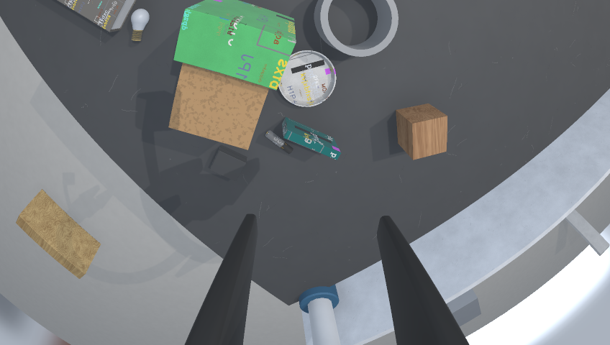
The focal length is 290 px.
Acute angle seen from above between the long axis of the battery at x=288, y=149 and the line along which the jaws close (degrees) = 42
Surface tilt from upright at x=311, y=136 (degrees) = 1
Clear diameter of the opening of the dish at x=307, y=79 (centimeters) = 7.2
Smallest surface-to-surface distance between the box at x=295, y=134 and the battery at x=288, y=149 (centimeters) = 1.7
